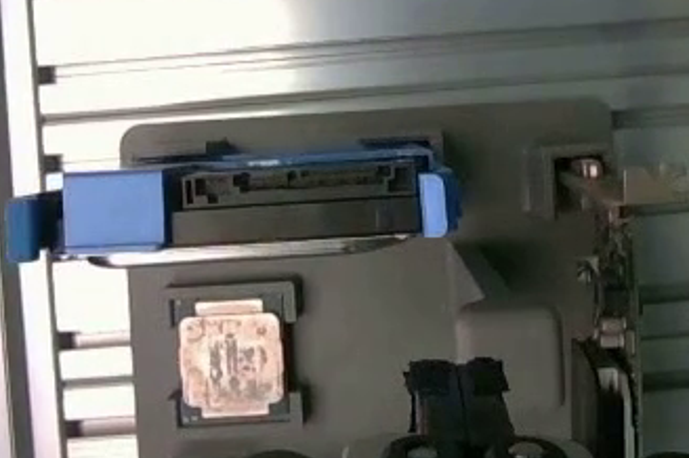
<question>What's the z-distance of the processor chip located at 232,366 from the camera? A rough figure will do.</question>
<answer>0.35m.</answer>
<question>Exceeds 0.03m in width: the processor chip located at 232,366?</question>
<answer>Yep.</answer>
